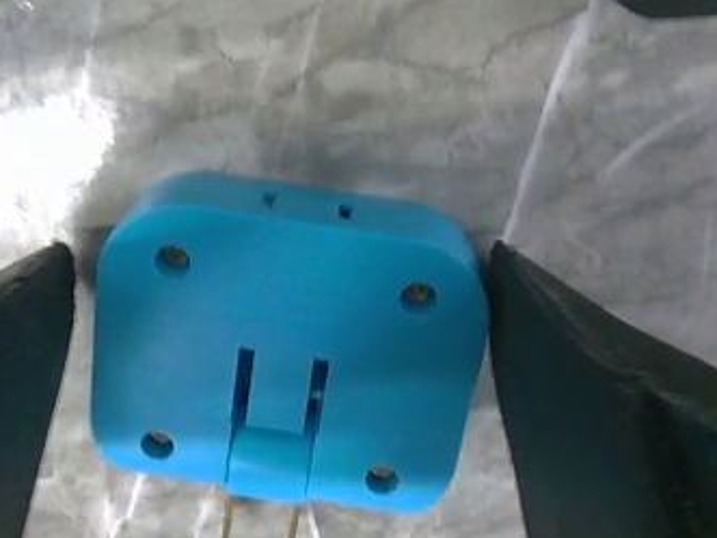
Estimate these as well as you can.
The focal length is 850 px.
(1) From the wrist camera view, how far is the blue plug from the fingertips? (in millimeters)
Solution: 17 mm.
